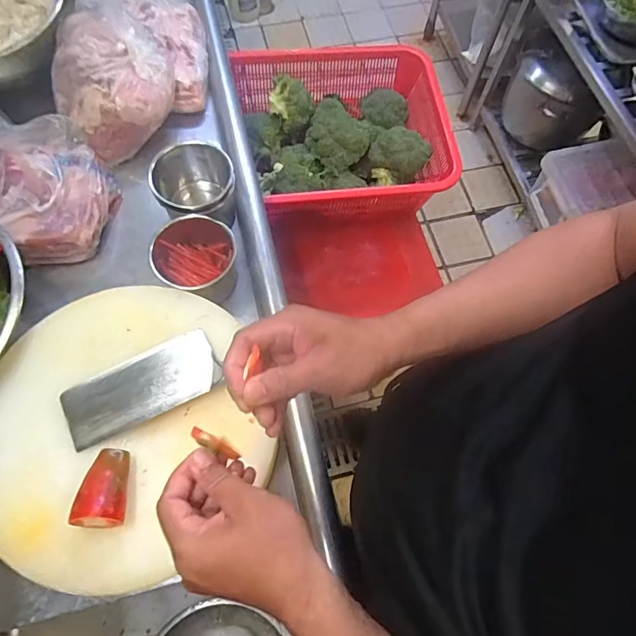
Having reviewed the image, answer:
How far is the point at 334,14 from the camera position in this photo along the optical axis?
1.963 metres

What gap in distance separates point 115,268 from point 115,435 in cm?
28.2

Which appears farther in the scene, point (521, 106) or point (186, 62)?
point (521, 106)

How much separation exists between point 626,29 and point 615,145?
0.961 feet

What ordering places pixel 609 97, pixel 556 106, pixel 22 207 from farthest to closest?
pixel 556 106 → pixel 609 97 → pixel 22 207

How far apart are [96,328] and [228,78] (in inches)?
21.18

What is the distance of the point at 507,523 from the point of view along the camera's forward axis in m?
0.262

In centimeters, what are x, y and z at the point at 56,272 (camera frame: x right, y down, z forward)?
(-40.9, -7.1, 70.7)

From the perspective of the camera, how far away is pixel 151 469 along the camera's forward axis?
1.755 ft

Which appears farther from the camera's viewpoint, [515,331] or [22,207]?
[22,207]

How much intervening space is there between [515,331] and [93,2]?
89.6 cm

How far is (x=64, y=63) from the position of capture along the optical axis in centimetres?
71.5

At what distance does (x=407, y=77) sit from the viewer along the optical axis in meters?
1.011

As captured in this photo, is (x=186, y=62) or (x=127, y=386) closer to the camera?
(x=127, y=386)

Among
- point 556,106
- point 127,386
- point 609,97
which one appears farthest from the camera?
point 556,106

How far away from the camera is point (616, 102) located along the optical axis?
3.729 ft

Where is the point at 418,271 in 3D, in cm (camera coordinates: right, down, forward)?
(22.1, -10.3, 99.6)

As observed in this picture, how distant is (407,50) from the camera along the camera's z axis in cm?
96.3

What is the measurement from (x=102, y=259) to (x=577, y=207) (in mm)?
1264

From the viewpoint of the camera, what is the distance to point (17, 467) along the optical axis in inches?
20.30

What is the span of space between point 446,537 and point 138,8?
98.2 centimetres

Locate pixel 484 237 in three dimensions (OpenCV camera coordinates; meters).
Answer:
(0.605, -0.292, 1.639)

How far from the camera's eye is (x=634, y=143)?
110.6 cm
